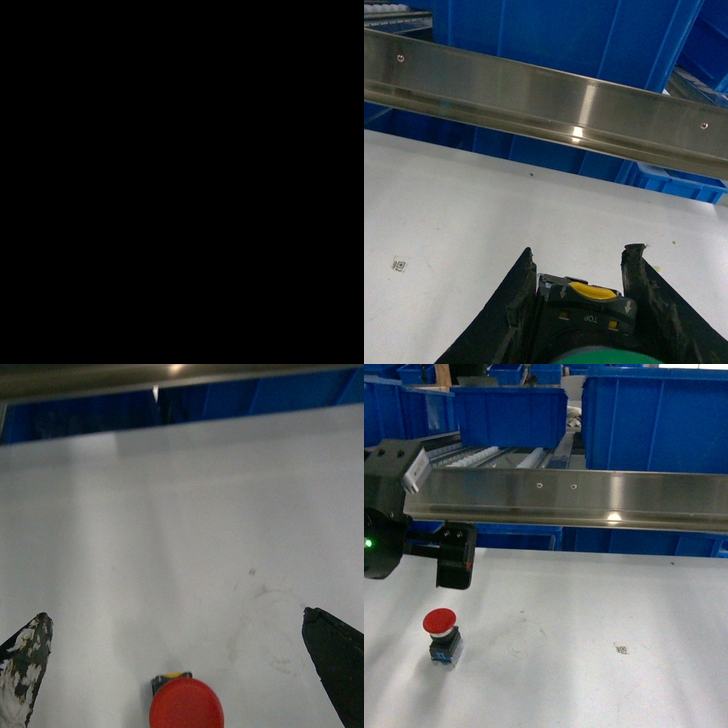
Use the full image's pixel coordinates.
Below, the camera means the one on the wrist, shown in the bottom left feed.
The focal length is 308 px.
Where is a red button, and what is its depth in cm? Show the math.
Location: (186, 706)
Endpoints: (153, 699), (218, 699)
Size in the image = 218 - 153 = 65 px
Actual size ≈ 3.3 cm
Distance from the camera = focal length · actual size / size in the image = 308 · 3.3 / 65 = 15.6 cm
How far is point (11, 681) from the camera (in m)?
0.073
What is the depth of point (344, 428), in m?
0.319
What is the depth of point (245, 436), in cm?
31.3
